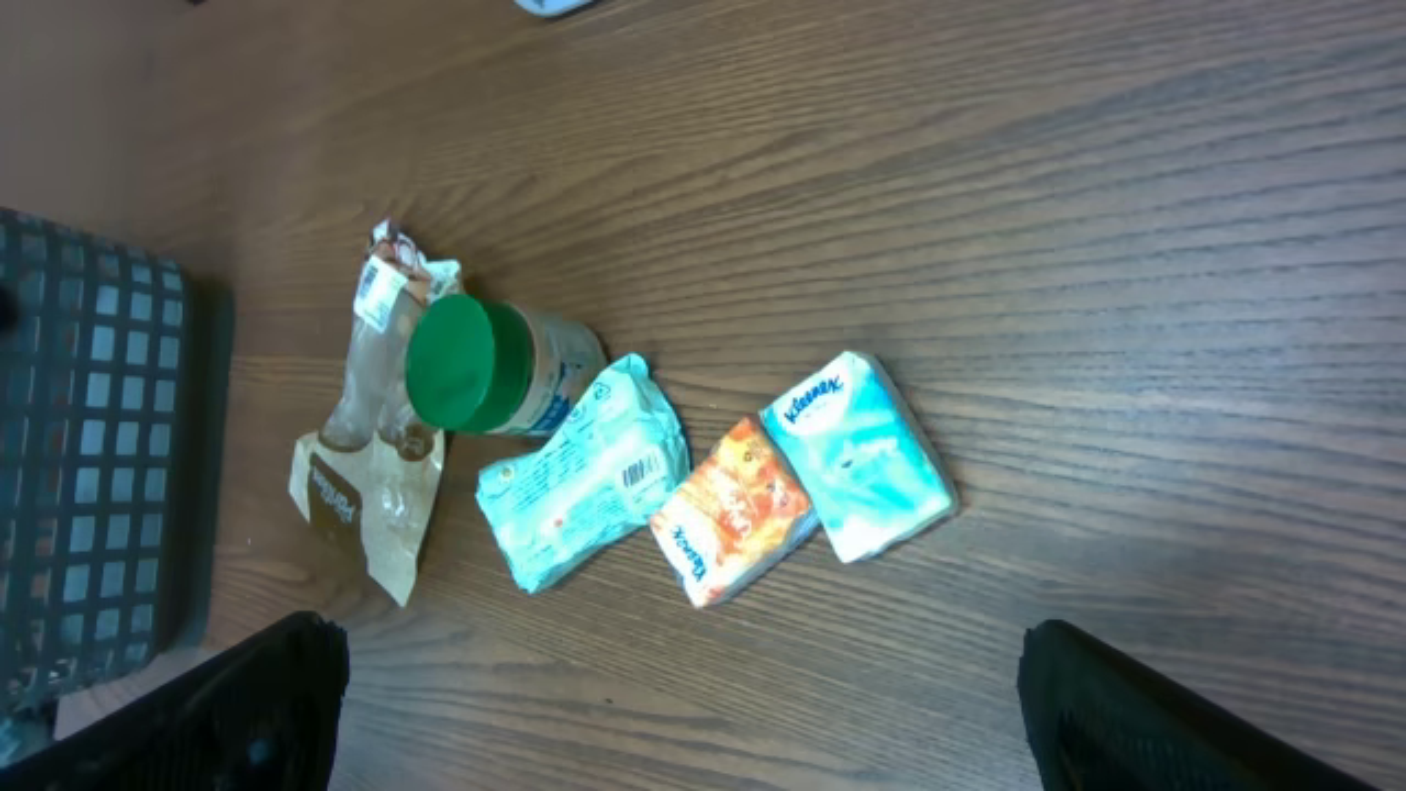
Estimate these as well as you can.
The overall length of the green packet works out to 0.116 metres.
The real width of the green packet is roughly 0.061 metres.
